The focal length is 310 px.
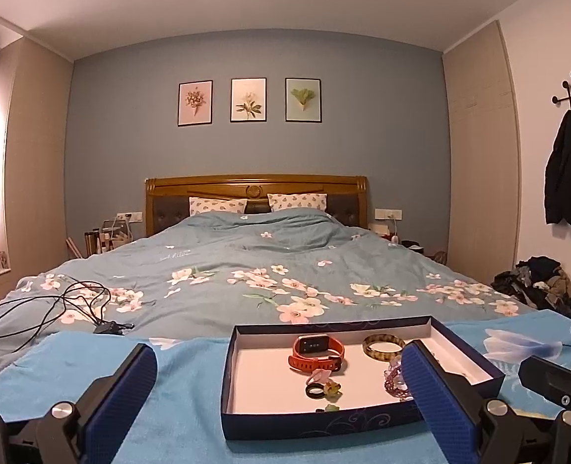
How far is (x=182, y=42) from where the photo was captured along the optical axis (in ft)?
7.444

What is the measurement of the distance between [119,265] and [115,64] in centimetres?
227.6

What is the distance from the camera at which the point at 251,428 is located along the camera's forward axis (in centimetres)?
21.8

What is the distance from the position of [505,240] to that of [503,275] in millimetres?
427

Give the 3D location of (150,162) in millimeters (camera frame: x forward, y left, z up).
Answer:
(2384, 1144, 610)

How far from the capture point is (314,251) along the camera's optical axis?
1545 millimetres

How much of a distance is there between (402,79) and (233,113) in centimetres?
154.5

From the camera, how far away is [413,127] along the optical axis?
245.6 cm

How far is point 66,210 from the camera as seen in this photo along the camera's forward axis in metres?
2.382

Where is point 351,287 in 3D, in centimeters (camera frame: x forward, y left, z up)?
(100.3, -22.5, -18.5)

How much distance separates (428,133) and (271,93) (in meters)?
1.425

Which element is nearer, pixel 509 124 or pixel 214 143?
pixel 509 124

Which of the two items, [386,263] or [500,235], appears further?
[500,235]

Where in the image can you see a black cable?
[42,311]

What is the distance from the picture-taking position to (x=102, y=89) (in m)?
2.272

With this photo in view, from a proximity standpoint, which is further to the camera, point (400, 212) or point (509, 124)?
point (400, 212)

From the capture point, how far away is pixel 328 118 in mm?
2417

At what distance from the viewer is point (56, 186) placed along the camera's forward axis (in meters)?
2.227
